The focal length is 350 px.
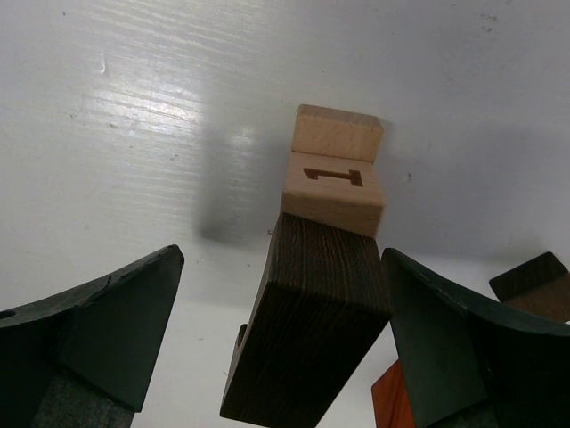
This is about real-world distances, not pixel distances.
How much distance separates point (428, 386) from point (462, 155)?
0.09 metres

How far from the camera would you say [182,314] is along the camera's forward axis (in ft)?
0.63

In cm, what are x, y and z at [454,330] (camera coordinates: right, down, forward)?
(3.8, 2.8, 8.1)

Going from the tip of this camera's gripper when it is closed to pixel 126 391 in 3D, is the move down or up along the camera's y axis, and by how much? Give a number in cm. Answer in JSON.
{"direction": "down", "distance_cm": 3.5}

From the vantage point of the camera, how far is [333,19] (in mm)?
114

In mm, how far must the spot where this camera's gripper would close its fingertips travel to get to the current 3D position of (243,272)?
33

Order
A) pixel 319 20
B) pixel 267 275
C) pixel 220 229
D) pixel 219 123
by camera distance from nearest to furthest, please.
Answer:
pixel 267 275 → pixel 319 20 → pixel 219 123 → pixel 220 229

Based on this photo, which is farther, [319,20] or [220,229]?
[220,229]

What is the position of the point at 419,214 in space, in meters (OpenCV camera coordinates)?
(0.055, 0.001, 0.150)

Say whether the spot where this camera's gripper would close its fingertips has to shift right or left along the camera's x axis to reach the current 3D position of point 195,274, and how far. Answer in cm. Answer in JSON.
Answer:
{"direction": "left", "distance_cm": 4.3}

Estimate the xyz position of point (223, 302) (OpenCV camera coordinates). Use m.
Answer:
(-0.036, 0.048, 0.185)

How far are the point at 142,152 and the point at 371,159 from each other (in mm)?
92

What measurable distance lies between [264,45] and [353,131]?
4.2cm

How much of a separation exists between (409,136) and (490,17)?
45mm

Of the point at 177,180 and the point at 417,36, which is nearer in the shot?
the point at 417,36

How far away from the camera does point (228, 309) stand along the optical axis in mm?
188

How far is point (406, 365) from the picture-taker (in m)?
0.12

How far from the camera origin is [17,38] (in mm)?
123

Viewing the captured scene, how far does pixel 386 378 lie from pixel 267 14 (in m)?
0.20

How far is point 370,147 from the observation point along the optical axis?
121 millimetres

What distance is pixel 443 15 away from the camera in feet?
0.37

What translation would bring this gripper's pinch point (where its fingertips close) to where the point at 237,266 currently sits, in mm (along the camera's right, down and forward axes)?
(-22, 8, 22)

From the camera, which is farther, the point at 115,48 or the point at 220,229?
the point at 220,229

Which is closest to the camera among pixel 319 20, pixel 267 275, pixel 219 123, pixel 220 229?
pixel 267 275

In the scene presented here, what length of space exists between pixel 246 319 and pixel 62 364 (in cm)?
12.1

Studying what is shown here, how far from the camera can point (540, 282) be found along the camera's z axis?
0.15 meters

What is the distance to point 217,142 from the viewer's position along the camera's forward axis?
139mm
